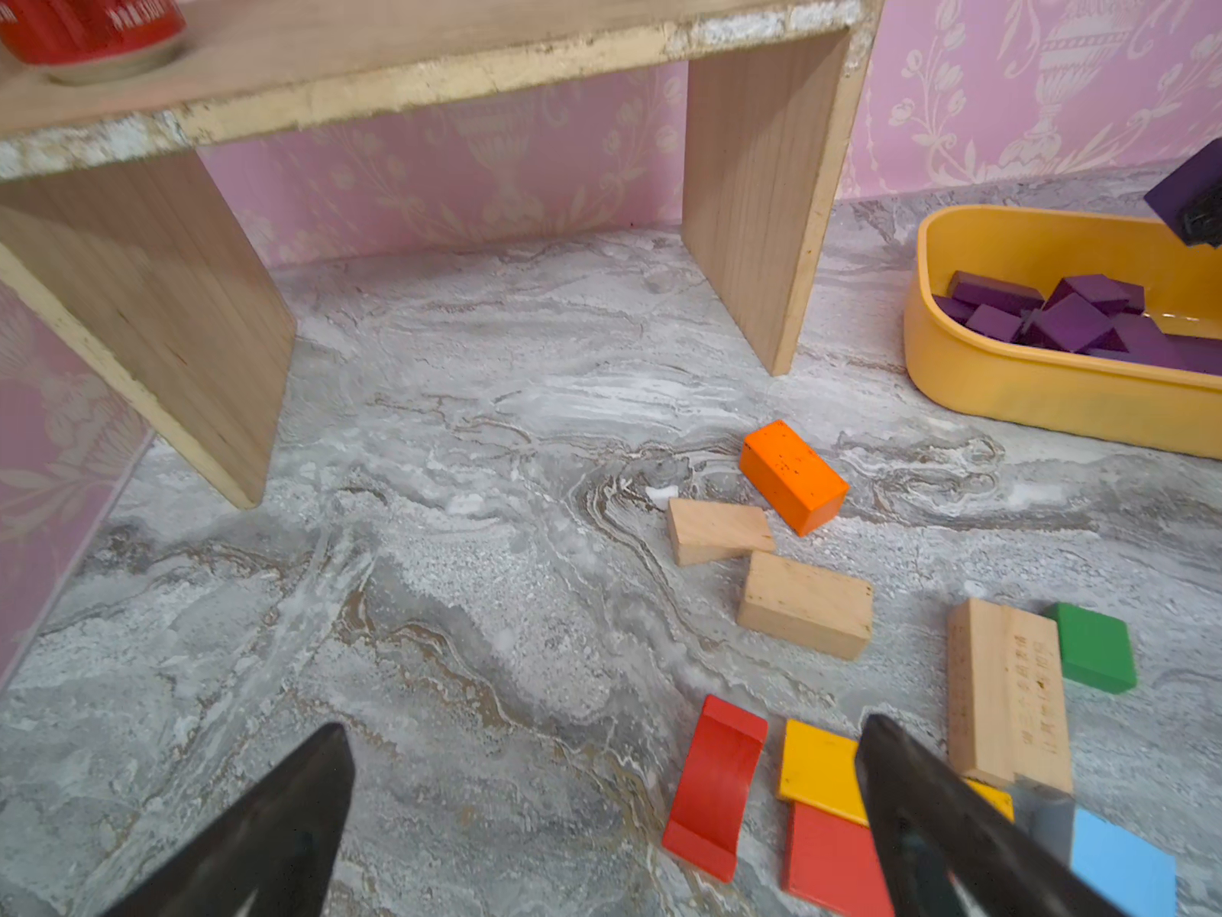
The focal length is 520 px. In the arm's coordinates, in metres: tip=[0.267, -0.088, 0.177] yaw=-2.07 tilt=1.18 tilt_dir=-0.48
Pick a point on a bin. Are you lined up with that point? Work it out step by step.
Bin: pixel (1071, 396)
Where the gripper would land, going straight down: (623, 846)
Error right in the picture ≈ 0.273 m
Error up in the picture ≈ 0.200 m
Picture right, in the arm's axes = (cos(yaw), sin(yaw)) = (cos(-2.07), sin(-2.07)) = (-0.479, -0.878)
Picture up, in the arm's axes = (-sin(yaw), cos(yaw)) = (0.878, -0.479)
Move = error right * picture right + error up * picture up = 0.273 * (-0.479, -0.878) + 0.200 * (0.878, -0.479) = (0.045, -0.335) m
Target = tip + move = (0.267, -0.088) + (0.045, -0.335) = (0.312, -0.423) m
Distance to move = sqrt(0.045^2 + (-0.335)^2) = 0.338 m
Lined up (within 0.02 m)? 0.338 >= 0.02, so no
